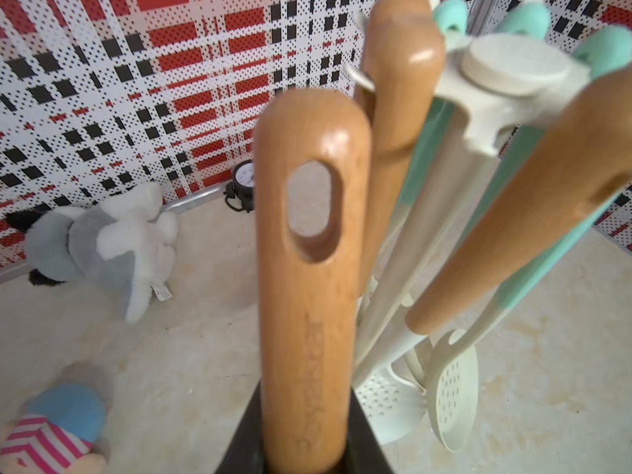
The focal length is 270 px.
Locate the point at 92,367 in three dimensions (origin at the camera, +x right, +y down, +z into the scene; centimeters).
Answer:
(-33.3, 18.2, 39.3)

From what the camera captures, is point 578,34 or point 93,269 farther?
point 578,34

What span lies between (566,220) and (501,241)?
0.016 metres

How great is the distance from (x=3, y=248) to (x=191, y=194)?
0.336m

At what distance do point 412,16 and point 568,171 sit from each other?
4.8 cm

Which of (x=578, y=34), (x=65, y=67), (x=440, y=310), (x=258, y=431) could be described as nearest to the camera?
(x=258, y=431)

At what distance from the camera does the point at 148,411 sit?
36.8 centimetres

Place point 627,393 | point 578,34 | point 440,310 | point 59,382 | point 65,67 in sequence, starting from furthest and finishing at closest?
point 578,34
point 627,393
point 59,382
point 65,67
point 440,310

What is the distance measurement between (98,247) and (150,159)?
0.689 feet

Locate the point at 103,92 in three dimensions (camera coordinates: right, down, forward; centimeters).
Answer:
(-32.5, -20.7, 40.2)

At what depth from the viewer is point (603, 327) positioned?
1.564 ft

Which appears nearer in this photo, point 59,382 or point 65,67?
point 65,67

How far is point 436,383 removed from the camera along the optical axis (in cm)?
24.7

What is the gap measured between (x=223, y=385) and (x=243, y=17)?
1.749 feet

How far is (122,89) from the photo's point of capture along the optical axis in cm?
41.3

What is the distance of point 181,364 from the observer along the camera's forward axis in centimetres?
40.3

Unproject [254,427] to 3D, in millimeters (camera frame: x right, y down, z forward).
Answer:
(-16, 45, 70)

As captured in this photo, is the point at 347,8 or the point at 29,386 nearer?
the point at 29,386

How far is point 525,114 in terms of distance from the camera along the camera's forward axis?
0.076 m

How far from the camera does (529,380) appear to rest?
1.392ft

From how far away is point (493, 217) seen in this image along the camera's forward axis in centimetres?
8.4

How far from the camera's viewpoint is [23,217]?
1.341ft

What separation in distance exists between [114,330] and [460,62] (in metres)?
0.532
